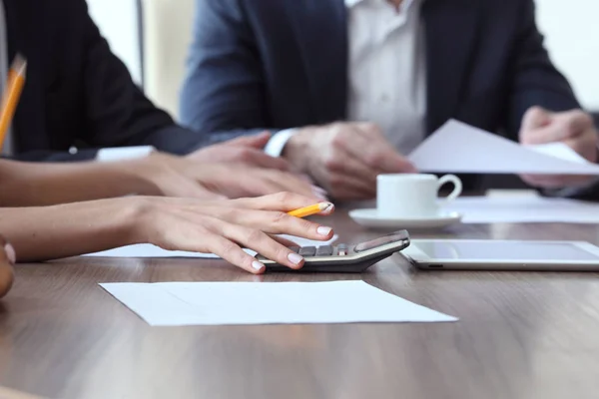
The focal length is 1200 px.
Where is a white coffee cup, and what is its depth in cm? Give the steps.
Location: (412, 195)
Opposite edges: (376, 199), (461, 189)
Span in the image = √((461 - 376)² + (199 - 189)²) = 86 px
Actual span ≈ 10.3 cm
Depth = focal length · actual span / span in the image = 1200 · 10.3 / 86 = 143.7 cm
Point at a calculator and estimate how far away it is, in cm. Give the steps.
Location: (343, 254)
Opposite edges: (268, 268), (407, 244)
Span in the image = √((407 - 268)² + (268 - 244)²) = 141 px
Actual span ≈ 12.8 cm
Depth = focal length · actual span / span in the image = 1200 · 12.8 / 141 = 108.9 cm
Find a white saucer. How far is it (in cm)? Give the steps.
Location: (403, 221)
Opposite edges: (349, 215), (458, 221)
Span in the image = √((458 - 349)² + (221 - 215)²) = 109 px
Actual span ≈ 12.6 cm
Depth = focal length · actual span / span in the image = 1200 · 12.6 / 109 = 138.7 cm
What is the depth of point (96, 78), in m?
2.14
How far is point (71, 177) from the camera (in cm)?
144.6
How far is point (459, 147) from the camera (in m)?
1.64
